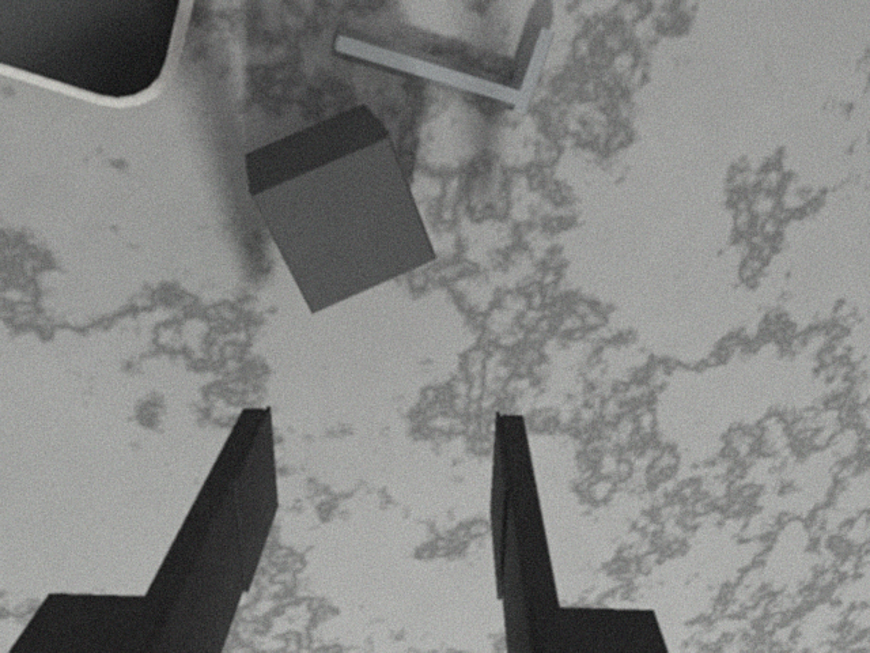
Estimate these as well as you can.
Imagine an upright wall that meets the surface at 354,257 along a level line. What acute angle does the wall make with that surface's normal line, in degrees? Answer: 0°
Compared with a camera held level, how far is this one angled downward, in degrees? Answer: 58°
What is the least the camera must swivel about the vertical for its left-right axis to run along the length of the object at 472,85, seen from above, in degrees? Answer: 18°
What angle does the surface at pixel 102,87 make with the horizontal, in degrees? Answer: 2°
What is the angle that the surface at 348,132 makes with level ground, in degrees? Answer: 90°
